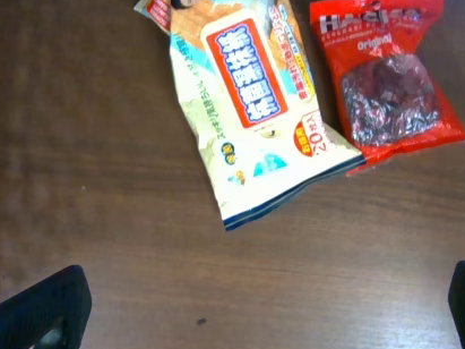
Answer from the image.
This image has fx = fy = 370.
Question: Given a maximum fingertip travel of 10cm, is the yellow wet-wipe pack out of reach of the gripper? (yes/no)
Answer: yes

Question: Advancing 40cm: do the gripper fingertips pass the red candy bag near (370, 24)? (yes/no)
Answer: yes

Question: Tell me: right or left, which direction moves the gripper toward the red candy bag near (370, 24)?
Answer: right

